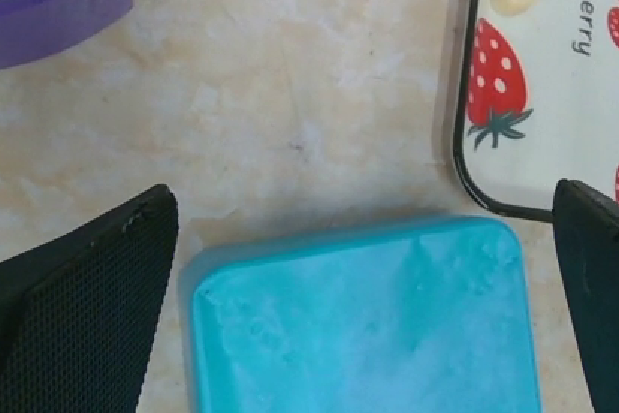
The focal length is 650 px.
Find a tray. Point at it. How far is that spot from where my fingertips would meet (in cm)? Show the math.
Where the fingertips would meet: at (365, 198), depth ≈ 14.9 cm
Tray: at (361, 349), depth ≈ 32.6 cm
Forward = object depth - fingertip depth = 32.6 - 14.9 = 17.7 cm
Right of the fingertips ≈ -0.2 cm
Down from the fingertips ≈ 10.0 cm
Distance = √(forward² + right² + down²) = √(17.7² + (-0.2)² + 10.0²) = 20.3 cm
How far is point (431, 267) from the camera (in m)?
0.343
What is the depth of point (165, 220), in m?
0.138
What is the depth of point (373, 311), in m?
0.330
